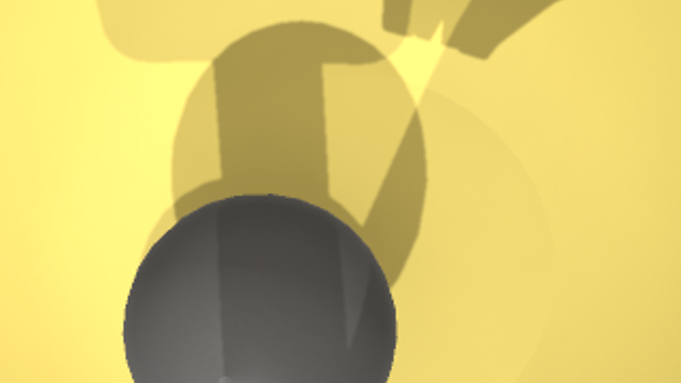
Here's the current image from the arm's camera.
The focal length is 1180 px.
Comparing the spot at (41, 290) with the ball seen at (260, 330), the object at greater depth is the spot at (41, 290).
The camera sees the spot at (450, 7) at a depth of 185 mm.
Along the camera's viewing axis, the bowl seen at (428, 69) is 191 mm out.
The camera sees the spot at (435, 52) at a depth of 190 mm.
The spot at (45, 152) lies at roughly 196 mm from the camera.
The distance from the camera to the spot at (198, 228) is 173 mm.
